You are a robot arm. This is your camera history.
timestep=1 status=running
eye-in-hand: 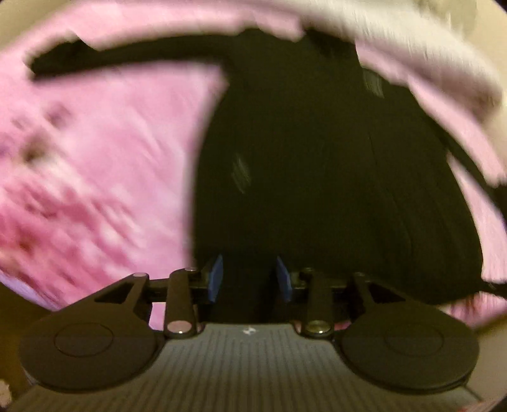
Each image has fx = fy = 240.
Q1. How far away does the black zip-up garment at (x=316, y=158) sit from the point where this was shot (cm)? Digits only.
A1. 24.8

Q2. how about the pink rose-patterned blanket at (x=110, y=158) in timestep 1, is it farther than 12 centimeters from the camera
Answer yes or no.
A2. yes

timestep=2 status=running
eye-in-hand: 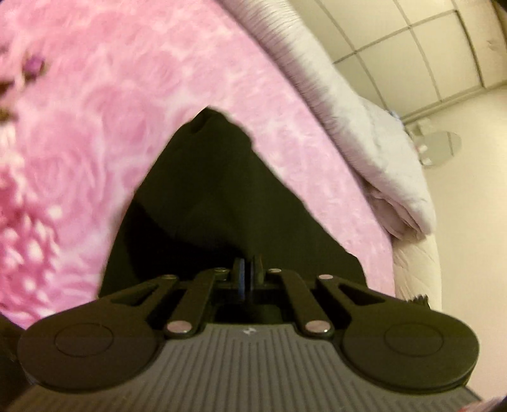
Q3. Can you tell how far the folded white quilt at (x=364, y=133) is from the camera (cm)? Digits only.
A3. 86.4

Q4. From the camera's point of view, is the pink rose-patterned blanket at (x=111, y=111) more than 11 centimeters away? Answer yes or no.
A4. yes

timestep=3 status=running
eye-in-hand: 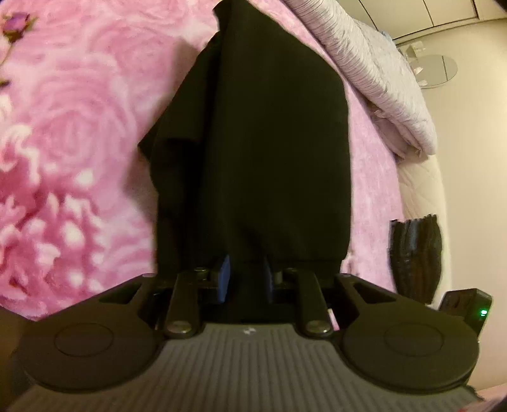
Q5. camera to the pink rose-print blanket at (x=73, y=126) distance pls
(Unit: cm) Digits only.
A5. 13.8

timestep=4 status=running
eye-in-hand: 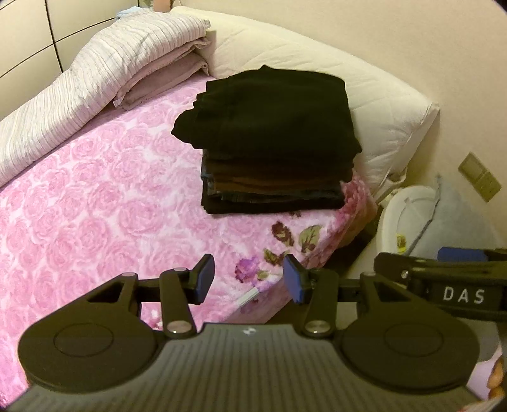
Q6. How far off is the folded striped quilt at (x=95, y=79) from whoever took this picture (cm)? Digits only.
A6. 68.2

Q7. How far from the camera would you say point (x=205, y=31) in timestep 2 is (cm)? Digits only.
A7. 44.7

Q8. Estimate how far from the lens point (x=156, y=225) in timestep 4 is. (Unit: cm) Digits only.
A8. 58.6

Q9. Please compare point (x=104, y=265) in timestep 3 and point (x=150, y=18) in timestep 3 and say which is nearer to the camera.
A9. point (x=104, y=265) in timestep 3

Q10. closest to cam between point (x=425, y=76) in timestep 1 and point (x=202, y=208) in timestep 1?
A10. point (x=202, y=208) in timestep 1

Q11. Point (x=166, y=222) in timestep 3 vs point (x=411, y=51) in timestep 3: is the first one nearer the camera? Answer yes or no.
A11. yes

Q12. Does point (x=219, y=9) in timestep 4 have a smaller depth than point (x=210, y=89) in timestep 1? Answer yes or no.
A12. no

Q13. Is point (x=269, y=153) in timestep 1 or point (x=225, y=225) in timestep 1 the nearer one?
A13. point (x=225, y=225) in timestep 1

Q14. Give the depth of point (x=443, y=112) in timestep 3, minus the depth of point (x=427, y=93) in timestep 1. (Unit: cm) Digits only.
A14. 62.4

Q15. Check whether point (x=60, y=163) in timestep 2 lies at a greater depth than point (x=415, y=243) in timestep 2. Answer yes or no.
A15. no

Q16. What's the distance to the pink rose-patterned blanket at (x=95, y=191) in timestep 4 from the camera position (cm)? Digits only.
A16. 64.5

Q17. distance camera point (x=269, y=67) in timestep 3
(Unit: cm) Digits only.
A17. 18.5

